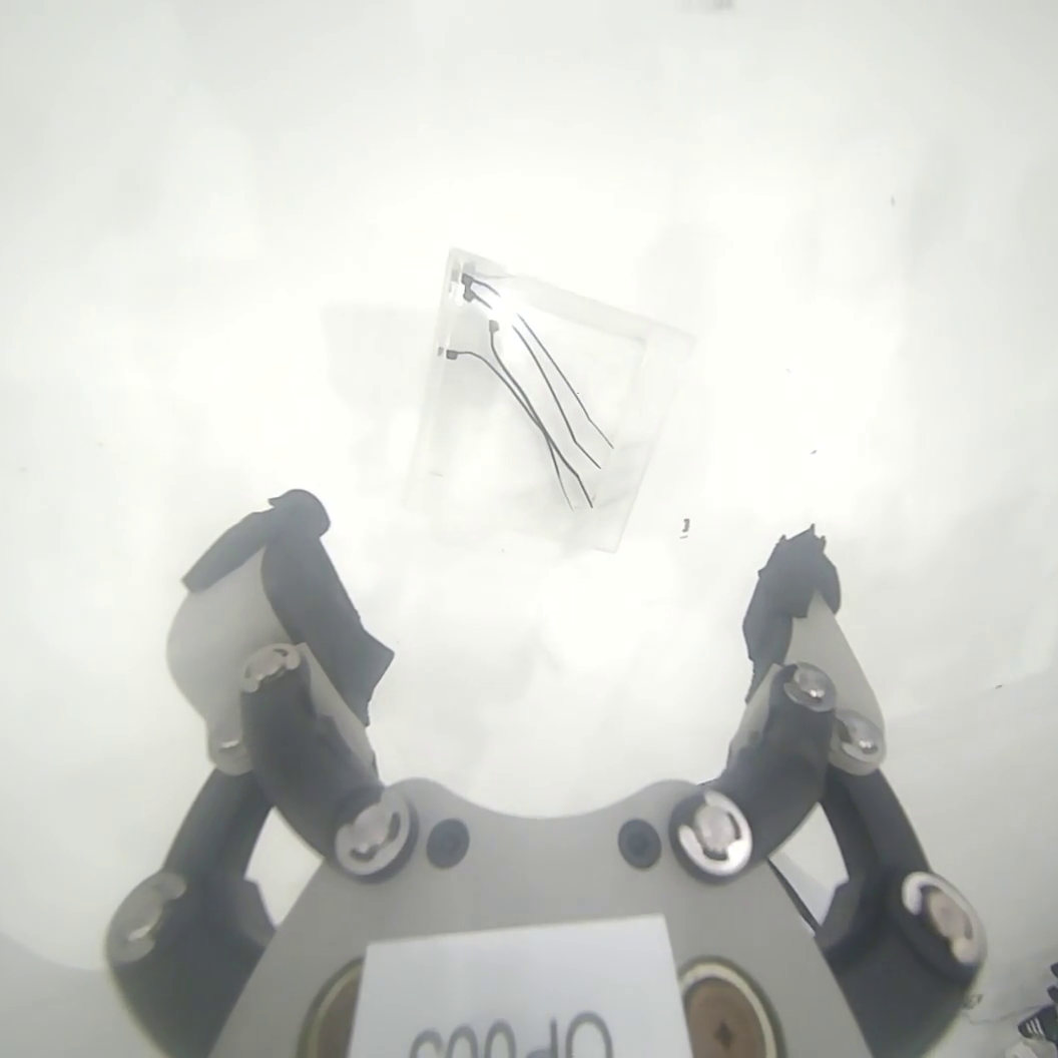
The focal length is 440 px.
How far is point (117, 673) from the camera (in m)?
0.229
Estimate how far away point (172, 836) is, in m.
0.272
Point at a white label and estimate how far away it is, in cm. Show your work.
Pixel: (579, 990)
Edge pixels: (361, 986), (677, 986)
Size in pixels = 677 - 361 = 316 px
True size: about 3.4 cm
Depth = focal length * true size / size in pixels = 440 * 3.4 / 316 = 4.7 cm
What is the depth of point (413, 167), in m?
0.172
